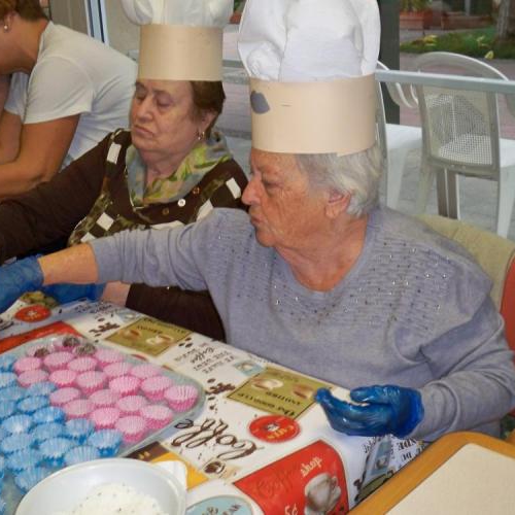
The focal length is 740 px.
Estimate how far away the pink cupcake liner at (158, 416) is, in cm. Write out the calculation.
Opposite edges: (139, 413), (173, 413)
Real size ≈ 4.8 cm
Size in pixels = 173 - 139 = 34 px
Depth = focal length · real size / size in pixels = 740 · 4.8 / 34 = 104.5 cm
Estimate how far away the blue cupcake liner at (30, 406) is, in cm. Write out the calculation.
Opposite edges: (18, 410), (46, 397)
Real size ≈ 4.4 cm
Size in pixels = √((46 - 18)² + (410 - 397)²) = 31 px
Depth = focal length · real size / size in pixels = 740 · 4.4 / 31 = 105.0 cm
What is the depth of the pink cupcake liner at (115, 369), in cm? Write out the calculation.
Opposite edges: (103, 372), (131, 366)
Real size ≈ 4.5 cm
Size in pixels = √((131 - 103)² + (372 - 366)²) = 29 px
Depth = focal length · real size / size in pixels = 740 · 4.5 / 29 = 114.8 cm
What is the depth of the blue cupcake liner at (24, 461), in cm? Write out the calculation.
Opposite edges: (7, 464), (41, 456)
Real size ≈ 4.5 cm
Size in pixels = √((41 - 7)² + (464 - 456)²) = 35 px
Depth = focal length · real size / size in pixels = 740 · 4.5 / 35 = 95.1 cm
